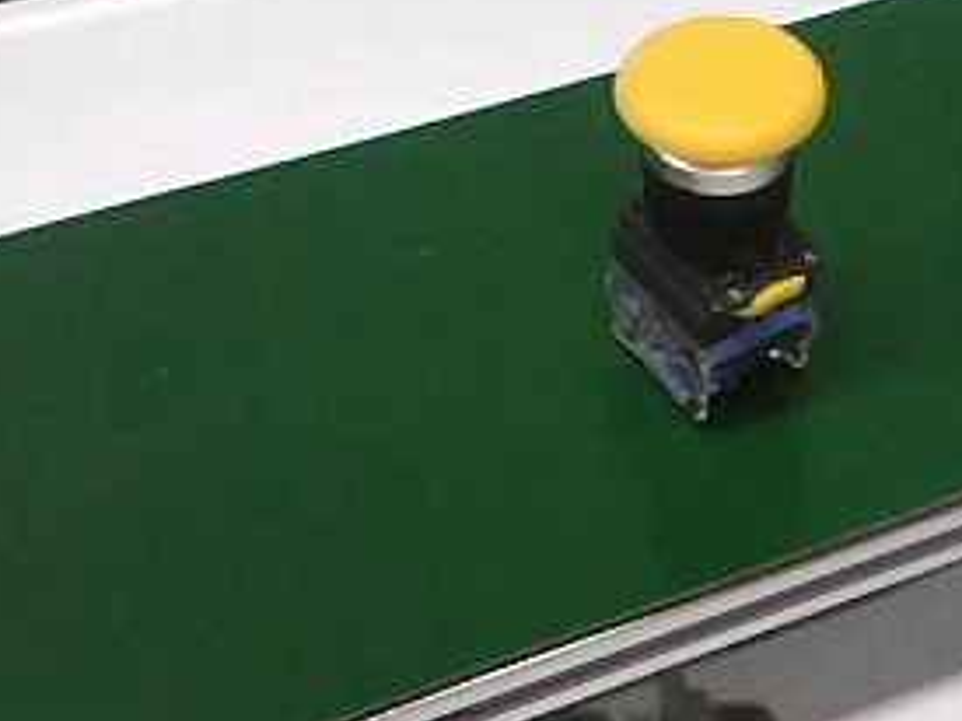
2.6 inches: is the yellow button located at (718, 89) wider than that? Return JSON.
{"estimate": false}
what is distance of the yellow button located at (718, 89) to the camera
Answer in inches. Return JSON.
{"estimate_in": 11.6}
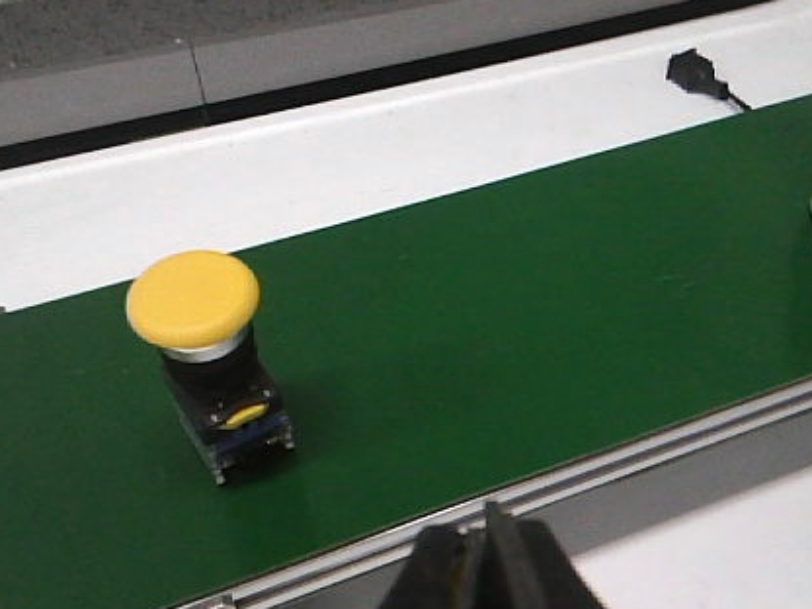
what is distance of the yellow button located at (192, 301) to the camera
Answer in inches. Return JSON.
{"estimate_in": 10.8}
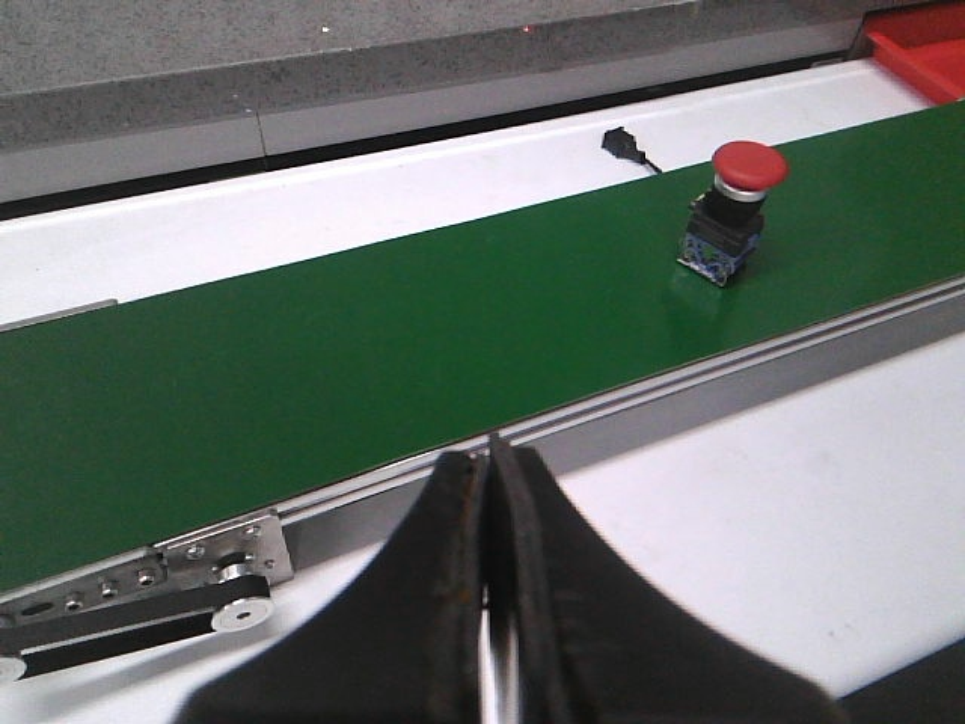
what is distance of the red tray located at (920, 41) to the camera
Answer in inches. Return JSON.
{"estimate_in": 30.1}
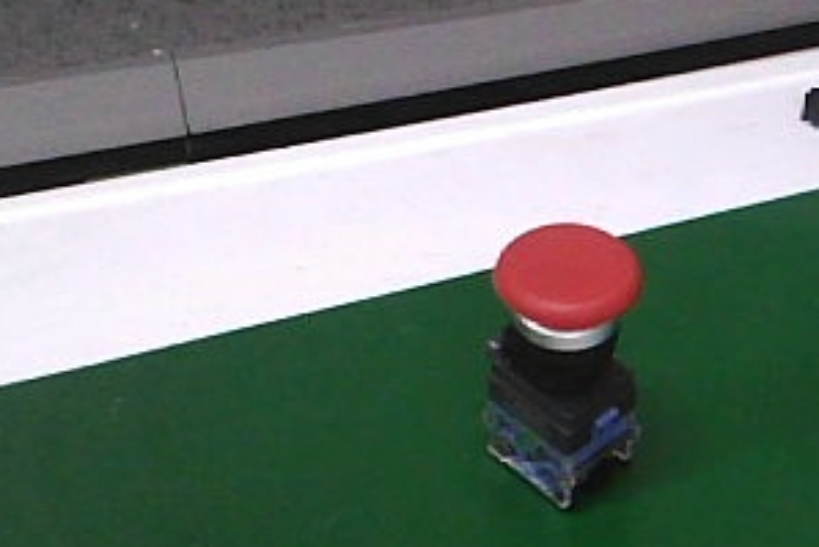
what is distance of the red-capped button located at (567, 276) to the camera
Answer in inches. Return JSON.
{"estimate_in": 12.8}
